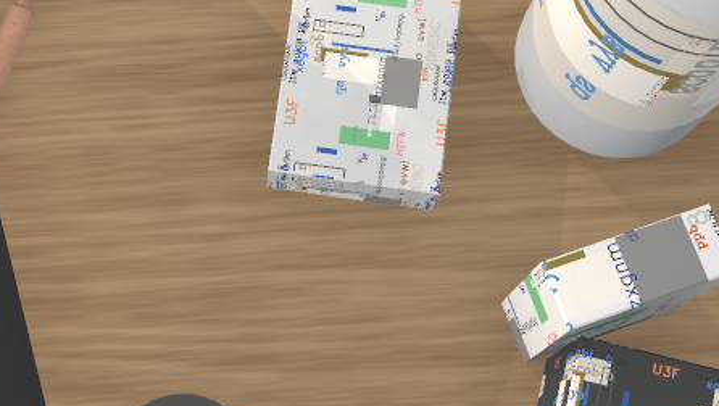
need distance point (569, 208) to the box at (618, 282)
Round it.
~0.10 m
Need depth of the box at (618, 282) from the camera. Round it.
~0.54 m
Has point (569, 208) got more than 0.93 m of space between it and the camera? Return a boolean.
false
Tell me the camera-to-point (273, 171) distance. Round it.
~0.60 m
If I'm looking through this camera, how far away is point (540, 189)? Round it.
~0.63 m
